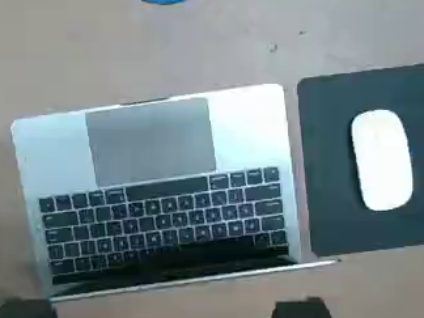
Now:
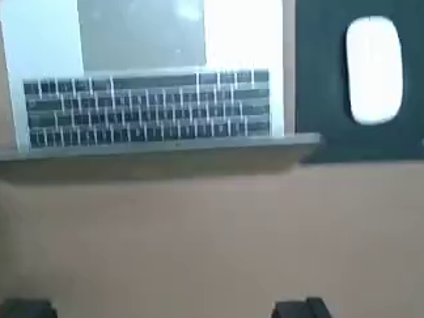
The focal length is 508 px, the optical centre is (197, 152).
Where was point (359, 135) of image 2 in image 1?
[374, 223]
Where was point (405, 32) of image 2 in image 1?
[409, 122]
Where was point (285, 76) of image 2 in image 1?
[295, 172]
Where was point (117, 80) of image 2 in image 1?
[130, 190]
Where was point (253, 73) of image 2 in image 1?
[263, 173]
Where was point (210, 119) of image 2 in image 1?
[224, 221]
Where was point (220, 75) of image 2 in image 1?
[231, 176]
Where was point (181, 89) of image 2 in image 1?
[193, 194]
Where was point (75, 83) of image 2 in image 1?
[89, 196]
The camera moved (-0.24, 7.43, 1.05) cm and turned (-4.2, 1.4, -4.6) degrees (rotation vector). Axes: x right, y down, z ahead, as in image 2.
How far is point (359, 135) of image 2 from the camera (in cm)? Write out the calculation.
Same point in image 1: (374, 223)
Lens distortion: small
Corrected for the turn = (374, 223) rotated by (4.2, -1.4, 4.6) degrees = (354, 198)
Shift in y = 198 − 135 = 63 px
Pixels from centre = 198 − 152 = 46 px
Depth = (focal length × move down − pixels from centre × move ahead) / shift = (508 × 7.43 − 46 × 1.05) / 63 = (3774.44 − 48.3) / 63 = 3726.14 / 63 = 59.1 cm
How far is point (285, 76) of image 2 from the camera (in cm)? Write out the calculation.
Same point in image 1: (295, 172)
Lens distortion: small
Corrected for the turn = (295, 172) rotated by (4.2, -1.4, 4.6) degrees = (282, 142)
Shift in y = 142 − 76 = 66 px
Pixels from centre = 142 − 152 = -10 px
Depth = (focal length × move down − pixels from centre × move ahead) / shift = (508 × 7.43 − (-10) × 1.05) / 66 = (3774.44 − (-10.5)) / 66 = 3784.94 / 66 = 57.3 cm
